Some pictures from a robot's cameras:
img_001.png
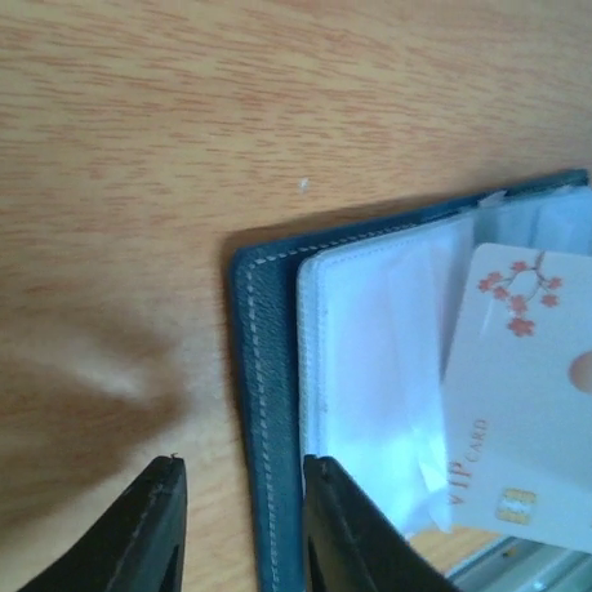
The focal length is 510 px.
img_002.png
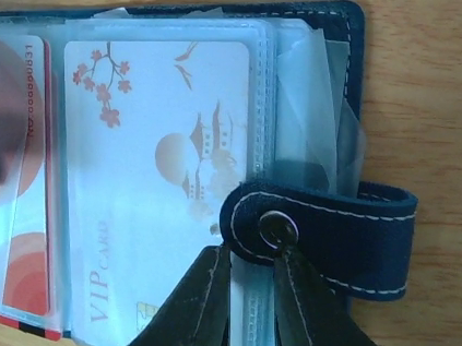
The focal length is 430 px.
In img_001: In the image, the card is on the right.
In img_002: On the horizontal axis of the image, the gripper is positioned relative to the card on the right.
